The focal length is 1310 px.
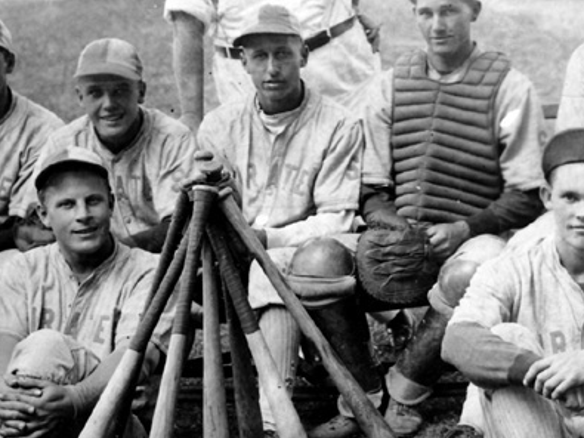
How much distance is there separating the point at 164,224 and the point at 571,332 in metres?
1.65

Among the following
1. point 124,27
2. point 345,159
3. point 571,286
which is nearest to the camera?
point 571,286

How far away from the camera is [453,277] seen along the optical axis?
14.1 feet

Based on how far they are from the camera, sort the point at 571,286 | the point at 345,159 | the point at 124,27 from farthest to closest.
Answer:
the point at 124,27 → the point at 345,159 → the point at 571,286

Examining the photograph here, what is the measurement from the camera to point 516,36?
258 inches

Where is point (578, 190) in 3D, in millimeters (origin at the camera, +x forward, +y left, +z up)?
(3608, -800, 79)

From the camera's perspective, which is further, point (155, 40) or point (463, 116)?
point (155, 40)

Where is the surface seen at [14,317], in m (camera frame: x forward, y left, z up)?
(4.30, 0.89, -0.31)

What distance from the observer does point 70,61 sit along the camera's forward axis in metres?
6.93

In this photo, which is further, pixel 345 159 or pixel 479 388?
pixel 345 159

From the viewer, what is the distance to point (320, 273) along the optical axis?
4.38 meters

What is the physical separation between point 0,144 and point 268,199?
1207mm

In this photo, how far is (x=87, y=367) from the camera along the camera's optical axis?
415 centimetres

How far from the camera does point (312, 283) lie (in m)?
4.37

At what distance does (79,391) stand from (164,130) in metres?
1.26

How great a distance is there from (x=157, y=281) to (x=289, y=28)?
1.01 m

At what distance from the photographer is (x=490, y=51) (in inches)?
185

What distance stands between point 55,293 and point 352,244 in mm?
1003

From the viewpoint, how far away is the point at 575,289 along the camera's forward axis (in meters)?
3.72

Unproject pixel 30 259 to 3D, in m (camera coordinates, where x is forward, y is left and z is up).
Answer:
(4.37, 0.86, -0.13)

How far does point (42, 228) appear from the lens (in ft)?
16.0

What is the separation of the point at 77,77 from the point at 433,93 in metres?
1.29

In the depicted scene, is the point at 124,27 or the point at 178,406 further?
the point at 124,27
